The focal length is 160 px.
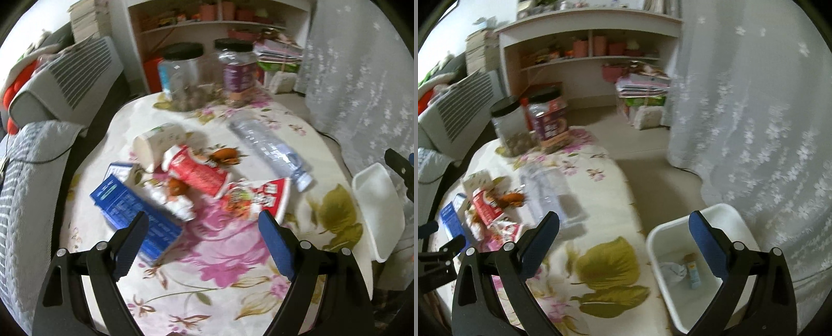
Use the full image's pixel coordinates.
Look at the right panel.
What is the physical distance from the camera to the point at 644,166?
2.491ft

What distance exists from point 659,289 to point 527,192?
32.4 cm

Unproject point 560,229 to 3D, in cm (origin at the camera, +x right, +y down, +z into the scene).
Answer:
(-11.7, 10.9, 25.6)

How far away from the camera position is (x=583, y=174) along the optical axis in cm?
35.6

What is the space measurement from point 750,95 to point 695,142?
32.3 centimetres

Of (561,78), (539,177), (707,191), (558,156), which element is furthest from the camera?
(561,78)

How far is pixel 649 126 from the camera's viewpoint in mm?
1002

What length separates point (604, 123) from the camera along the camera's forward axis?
1062 millimetres

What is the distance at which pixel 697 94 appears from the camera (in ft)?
1.572

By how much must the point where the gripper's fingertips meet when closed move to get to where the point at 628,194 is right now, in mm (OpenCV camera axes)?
(5, 16, 196)

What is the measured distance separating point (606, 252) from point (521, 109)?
0.393 metres

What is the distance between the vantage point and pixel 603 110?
1.218 metres

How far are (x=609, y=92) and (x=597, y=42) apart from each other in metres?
0.466

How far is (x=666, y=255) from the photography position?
0.410 metres

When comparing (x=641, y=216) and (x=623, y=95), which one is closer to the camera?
(x=641, y=216)

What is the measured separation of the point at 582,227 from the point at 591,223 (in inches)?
0.69

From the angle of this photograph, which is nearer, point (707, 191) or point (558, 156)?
point (558, 156)

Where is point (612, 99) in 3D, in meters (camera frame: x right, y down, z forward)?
(-0.113, -0.578, 1.241)

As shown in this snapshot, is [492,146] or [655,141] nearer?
[492,146]

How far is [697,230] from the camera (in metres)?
0.094

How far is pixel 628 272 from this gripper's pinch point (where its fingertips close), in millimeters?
147

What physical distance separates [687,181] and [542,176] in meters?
0.596

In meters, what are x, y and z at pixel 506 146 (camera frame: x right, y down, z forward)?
(-0.341, -0.065, 0.361)

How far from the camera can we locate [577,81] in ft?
3.458

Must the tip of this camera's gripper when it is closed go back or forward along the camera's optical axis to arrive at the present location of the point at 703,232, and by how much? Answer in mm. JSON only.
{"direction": "back", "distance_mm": 43}

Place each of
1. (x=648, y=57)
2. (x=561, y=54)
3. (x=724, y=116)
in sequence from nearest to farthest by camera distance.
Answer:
1. (x=724, y=116)
2. (x=561, y=54)
3. (x=648, y=57)

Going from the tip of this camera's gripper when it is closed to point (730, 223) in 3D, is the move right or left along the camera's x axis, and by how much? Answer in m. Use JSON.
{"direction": "right", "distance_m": 0.242}
